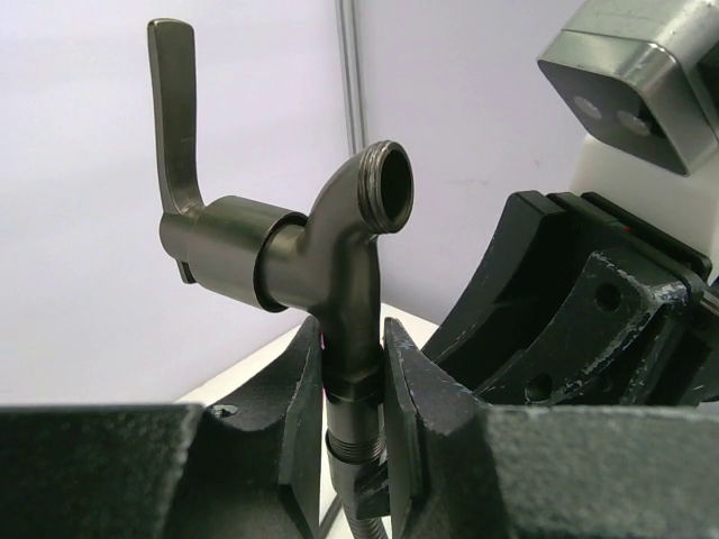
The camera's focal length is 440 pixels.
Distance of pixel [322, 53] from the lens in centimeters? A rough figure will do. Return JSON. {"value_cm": 78}
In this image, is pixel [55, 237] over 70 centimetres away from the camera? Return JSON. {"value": false}
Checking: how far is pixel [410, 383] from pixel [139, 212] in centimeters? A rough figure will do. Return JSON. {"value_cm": 64}
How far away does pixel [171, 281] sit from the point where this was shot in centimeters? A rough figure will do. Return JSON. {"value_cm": 69}
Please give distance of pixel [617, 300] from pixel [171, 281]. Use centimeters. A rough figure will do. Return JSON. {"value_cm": 69}
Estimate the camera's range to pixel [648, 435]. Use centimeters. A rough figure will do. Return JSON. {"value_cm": 3}
